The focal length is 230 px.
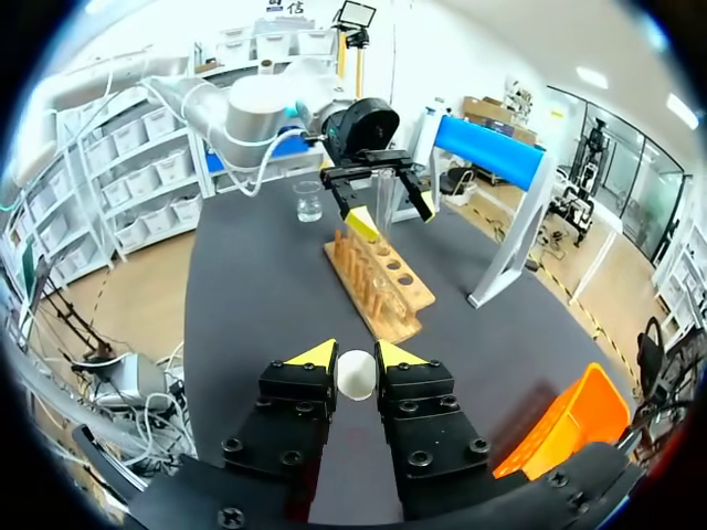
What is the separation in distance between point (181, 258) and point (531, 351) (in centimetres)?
213.7

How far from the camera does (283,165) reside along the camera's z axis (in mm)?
2090

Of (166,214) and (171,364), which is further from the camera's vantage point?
(166,214)

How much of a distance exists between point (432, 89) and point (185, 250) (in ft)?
10.798

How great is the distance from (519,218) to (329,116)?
0.309 meters

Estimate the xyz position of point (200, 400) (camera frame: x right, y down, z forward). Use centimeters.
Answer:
(-22.0, 19.9, 22.3)

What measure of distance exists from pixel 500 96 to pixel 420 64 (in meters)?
1.875

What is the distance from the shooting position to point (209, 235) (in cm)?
50.1

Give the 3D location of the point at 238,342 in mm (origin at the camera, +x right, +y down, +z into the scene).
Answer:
(-182, 129, 303)

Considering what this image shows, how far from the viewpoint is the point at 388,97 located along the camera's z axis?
2205 millimetres

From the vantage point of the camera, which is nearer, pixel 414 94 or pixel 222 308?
pixel 222 308

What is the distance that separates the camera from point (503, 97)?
2741 millimetres

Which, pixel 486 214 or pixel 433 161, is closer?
pixel 433 161

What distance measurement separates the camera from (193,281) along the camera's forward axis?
38.8 cm

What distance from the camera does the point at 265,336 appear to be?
318 mm

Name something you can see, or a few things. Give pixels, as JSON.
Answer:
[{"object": "white stopper", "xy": [356, 374]}]

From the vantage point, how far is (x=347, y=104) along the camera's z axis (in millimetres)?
287

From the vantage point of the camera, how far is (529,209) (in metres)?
0.261
